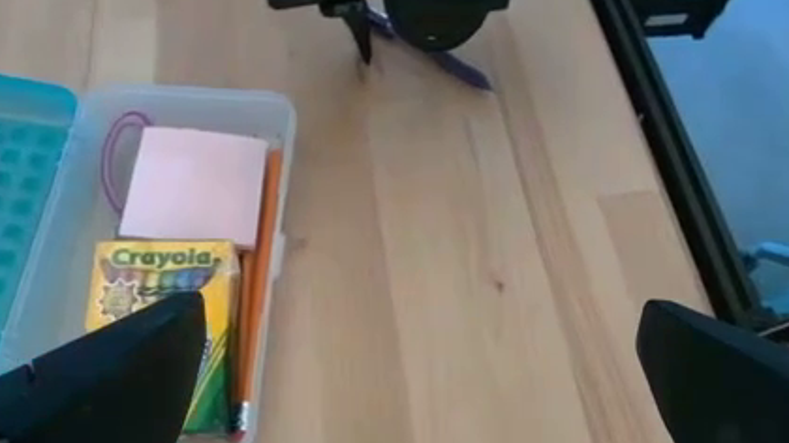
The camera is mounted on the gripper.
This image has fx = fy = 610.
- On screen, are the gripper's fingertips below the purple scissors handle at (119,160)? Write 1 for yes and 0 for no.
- 1
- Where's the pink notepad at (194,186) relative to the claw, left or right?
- left
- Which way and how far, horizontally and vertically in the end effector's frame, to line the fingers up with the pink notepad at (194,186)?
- 11.1 cm to the left and 4.5 cm down
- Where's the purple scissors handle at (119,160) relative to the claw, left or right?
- left
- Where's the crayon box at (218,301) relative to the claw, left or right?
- left
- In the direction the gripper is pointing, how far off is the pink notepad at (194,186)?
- 23.9 cm
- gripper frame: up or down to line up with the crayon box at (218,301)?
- down
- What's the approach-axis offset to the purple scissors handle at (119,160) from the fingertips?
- 26.8 cm
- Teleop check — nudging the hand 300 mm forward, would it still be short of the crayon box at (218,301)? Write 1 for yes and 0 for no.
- 0
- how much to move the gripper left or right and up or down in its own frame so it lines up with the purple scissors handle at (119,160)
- 16.4 cm to the left and 3.6 cm down
